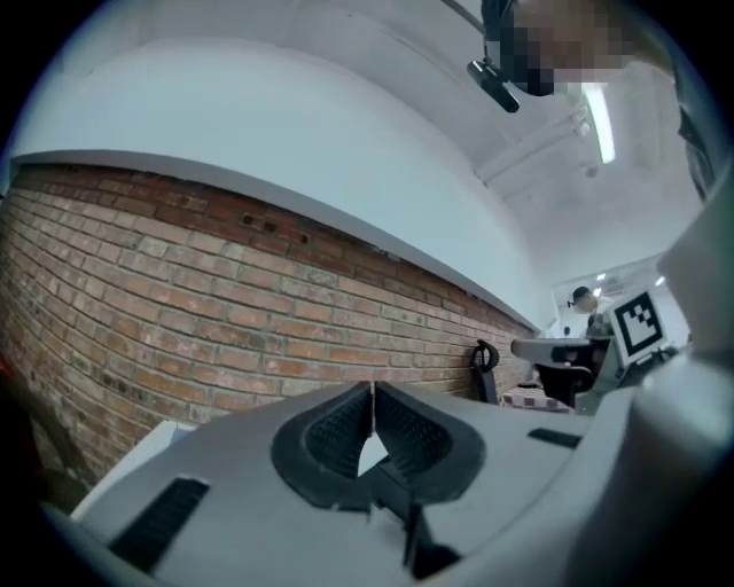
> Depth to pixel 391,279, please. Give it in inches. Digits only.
27.1
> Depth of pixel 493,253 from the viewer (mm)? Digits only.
1017
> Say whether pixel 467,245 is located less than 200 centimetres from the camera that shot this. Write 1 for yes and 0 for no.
1
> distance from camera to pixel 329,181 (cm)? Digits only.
46.9
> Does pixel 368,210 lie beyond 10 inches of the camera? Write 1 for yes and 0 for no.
1
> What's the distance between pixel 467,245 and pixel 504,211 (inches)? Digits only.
57.2
